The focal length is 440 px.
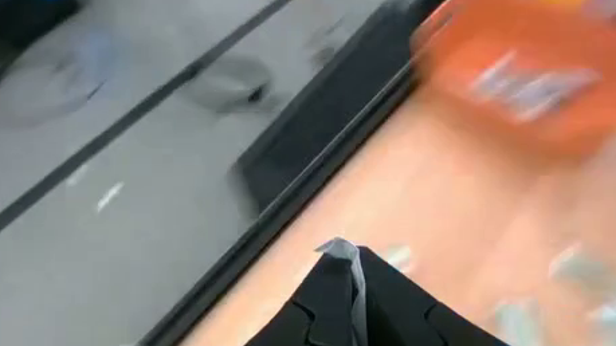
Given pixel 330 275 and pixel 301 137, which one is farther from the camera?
pixel 301 137

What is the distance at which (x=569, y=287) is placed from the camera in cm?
35.0

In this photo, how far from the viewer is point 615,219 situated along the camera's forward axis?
382mm

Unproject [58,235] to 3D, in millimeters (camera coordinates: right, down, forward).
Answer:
(-822, 206, 1413)

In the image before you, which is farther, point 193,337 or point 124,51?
point 124,51

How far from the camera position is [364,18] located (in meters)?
1.887

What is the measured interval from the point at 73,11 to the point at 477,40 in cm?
214.3

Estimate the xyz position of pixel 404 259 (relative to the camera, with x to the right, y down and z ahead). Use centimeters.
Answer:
(8.3, 7.5, 37.4)

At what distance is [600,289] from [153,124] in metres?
1.561

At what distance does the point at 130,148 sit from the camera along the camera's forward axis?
5.223 feet

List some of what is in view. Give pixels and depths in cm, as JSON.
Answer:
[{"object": "narrow wrapped strip", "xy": [346, 251], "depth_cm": 10.3}]

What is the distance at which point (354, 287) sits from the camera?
0.278ft

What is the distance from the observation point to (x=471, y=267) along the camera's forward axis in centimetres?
36.7

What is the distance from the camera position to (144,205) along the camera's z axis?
1438mm

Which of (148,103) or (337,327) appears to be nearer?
(337,327)

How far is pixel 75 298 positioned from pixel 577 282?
4.390 ft

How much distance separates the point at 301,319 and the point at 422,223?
1.130 feet

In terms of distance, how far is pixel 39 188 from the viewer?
61.77 inches
